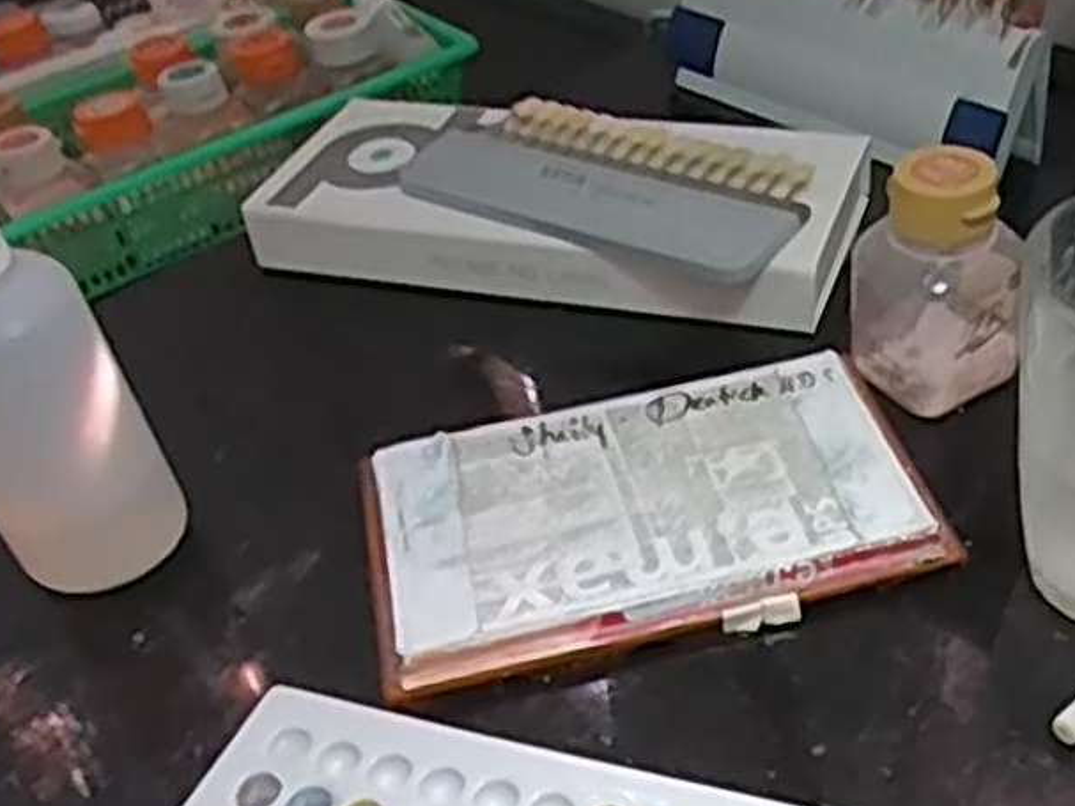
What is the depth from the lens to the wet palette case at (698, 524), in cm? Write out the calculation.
Edge pixels: (370, 596), (923, 478)
Physical span across the line of sight ~ 15.7 cm
Span in pixels = sqrt((923 - 370)**2 + (596 - 478)**2) = 565 px
Focal length ~ 1250 px
Depth = focal length * physical span / span in pixels = 1250 * 15.7 / 565 = 34.7 cm
